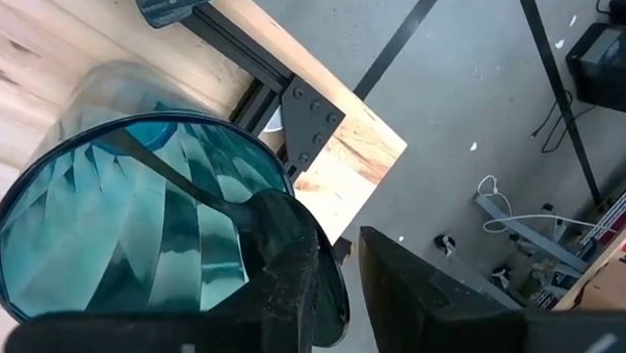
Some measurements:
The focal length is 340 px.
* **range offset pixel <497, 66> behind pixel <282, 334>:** 1.68 m
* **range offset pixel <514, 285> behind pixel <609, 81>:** 0.80 m
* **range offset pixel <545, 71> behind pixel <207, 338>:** 1.92 m
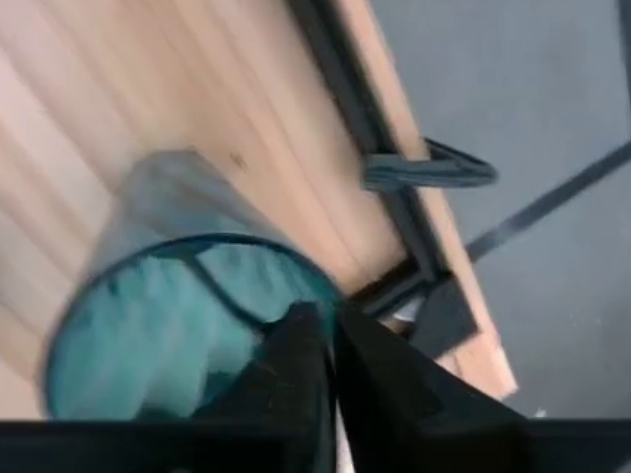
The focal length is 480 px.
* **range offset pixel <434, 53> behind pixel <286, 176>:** 0.92 m
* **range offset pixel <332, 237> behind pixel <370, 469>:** 0.24 m
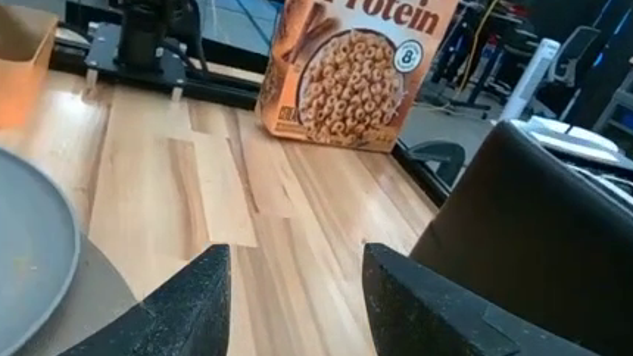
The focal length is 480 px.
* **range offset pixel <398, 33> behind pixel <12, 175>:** 0.27 m
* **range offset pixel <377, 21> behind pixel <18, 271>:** 0.31 m
